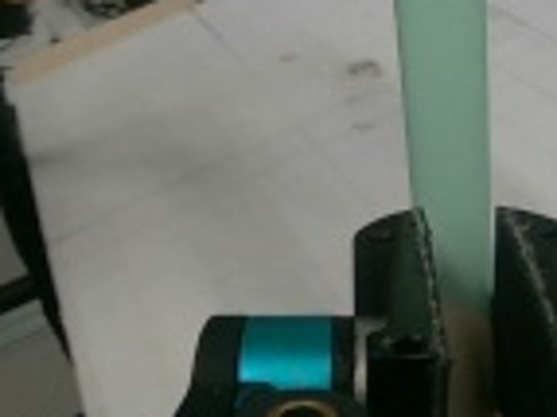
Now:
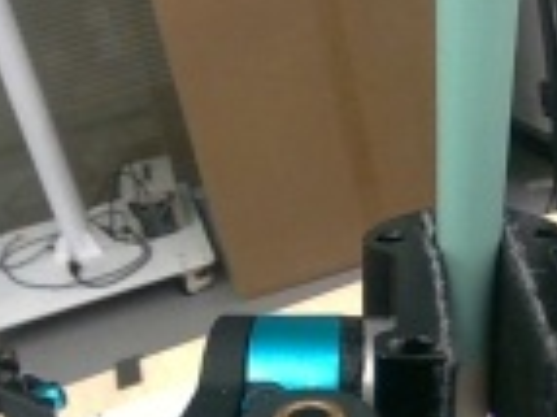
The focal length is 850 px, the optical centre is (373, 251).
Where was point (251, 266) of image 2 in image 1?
hidden
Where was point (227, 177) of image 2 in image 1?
out of view
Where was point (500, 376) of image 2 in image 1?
on the gripper
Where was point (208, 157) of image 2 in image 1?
out of view
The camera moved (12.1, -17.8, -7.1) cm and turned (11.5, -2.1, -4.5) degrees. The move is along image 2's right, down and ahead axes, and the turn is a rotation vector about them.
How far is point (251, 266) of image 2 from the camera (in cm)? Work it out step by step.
Same point in image 1: hidden, so can't triangulate
Depth by eye ≈ 215.8 cm
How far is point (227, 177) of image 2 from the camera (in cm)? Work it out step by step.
Same point in image 1: out of view, so can't triangulate
Depth by eye ≈ 205.6 cm
